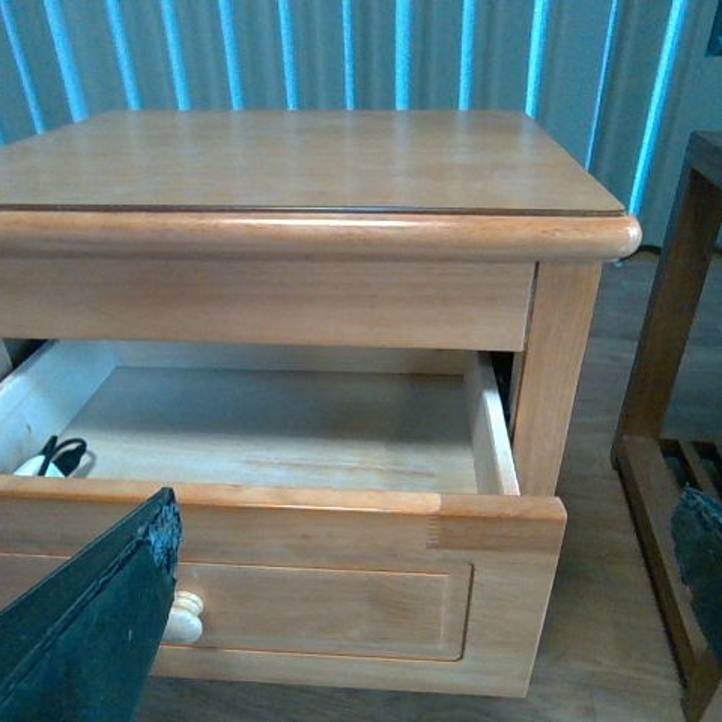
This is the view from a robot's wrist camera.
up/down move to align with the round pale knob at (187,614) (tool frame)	down by 18.4 cm
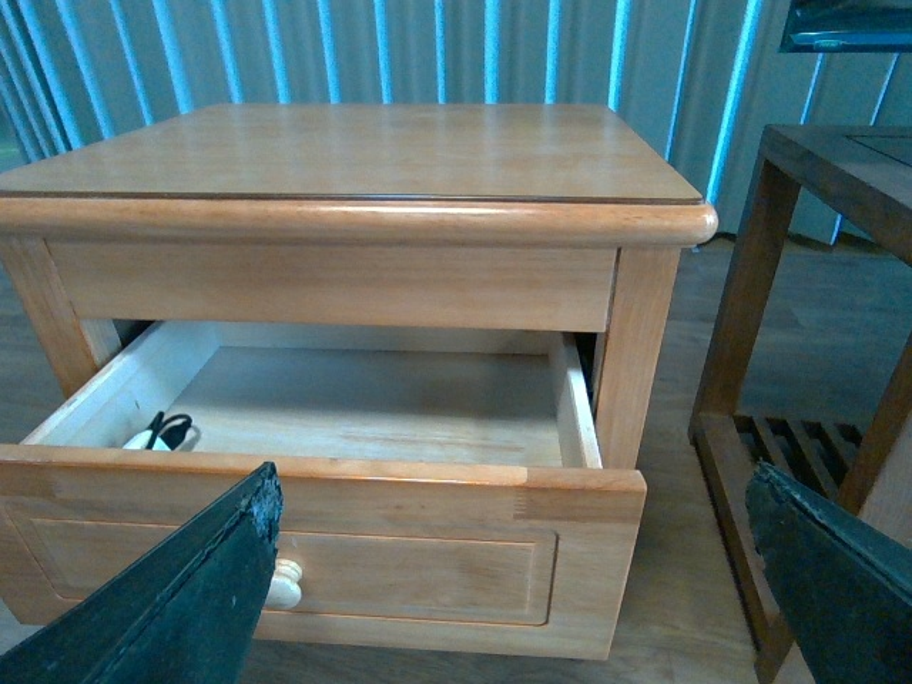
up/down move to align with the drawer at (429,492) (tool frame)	down by 12.8 cm
